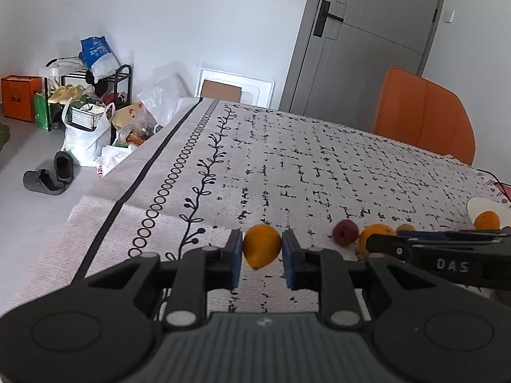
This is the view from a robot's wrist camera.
Does the red fruit located at [344, 233] span more than 50 millimeters in width? (Y/N) N
Which way across the photo must the red fruit located at [344, 233] be dragged so that it reaches the orange fruit located at [261, 240]? Answer right or left. left
Which way does the white plate located at [476, 205] need to move, left or right, to be horizontally centred in the photo? left
